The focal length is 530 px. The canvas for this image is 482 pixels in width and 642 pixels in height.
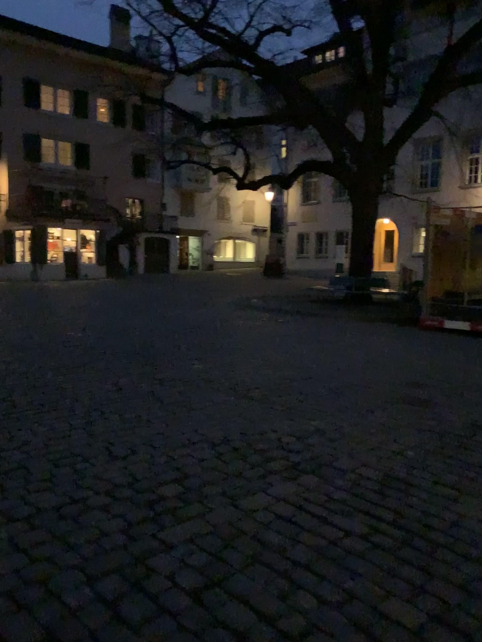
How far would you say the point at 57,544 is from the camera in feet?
8.00

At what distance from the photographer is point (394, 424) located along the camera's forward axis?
4293 mm

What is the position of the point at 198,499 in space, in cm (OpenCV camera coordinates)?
(-23, 102, 292)

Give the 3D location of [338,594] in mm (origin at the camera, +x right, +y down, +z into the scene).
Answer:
(397, 1127, 2135)

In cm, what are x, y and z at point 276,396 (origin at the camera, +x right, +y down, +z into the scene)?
(34, 77, 496)

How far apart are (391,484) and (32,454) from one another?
2.27m

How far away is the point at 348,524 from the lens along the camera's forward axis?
2.69 metres

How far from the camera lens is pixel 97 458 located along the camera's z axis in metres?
3.41

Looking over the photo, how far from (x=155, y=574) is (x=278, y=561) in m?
0.54

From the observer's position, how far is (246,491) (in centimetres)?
303

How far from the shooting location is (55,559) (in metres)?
2.33

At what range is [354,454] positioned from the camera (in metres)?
3.63

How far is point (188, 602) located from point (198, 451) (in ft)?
5.09

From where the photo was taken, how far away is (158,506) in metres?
2.82

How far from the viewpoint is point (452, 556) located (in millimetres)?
2441
